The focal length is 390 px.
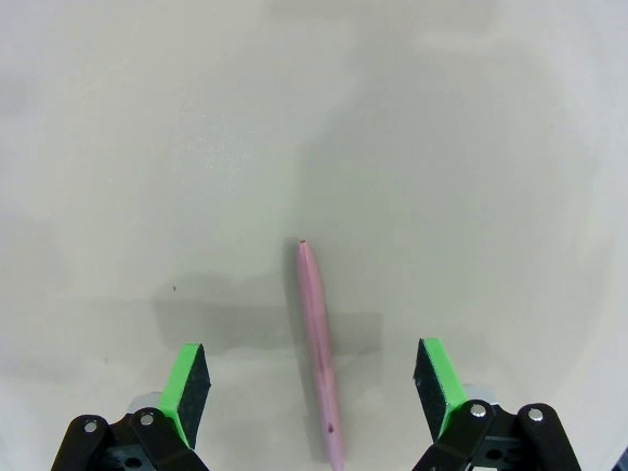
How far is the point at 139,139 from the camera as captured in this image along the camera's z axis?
129 millimetres

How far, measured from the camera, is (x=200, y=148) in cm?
13.2

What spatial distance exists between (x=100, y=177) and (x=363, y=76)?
103 millimetres

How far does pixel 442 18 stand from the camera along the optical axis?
117 millimetres

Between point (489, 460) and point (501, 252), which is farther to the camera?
point (501, 252)

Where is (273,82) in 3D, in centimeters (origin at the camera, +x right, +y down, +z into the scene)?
(-1.3, -5.1, 12.4)

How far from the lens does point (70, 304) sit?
6.08 inches

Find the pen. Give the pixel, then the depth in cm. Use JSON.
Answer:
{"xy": [317, 349], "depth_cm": 16.2}

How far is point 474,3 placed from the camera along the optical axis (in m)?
0.114

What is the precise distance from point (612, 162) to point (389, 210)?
0.356 ft

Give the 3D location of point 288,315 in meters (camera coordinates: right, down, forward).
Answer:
(-0.010, 0.033, 0.160)

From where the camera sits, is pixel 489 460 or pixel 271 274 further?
pixel 271 274

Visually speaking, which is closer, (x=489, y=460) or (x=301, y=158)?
(x=489, y=460)

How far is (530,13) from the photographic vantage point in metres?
0.115

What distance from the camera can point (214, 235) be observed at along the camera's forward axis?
145 mm

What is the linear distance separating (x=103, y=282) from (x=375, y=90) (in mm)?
132

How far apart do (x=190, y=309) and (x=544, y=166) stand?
6.18 inches

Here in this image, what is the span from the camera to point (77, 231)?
5.56 inches
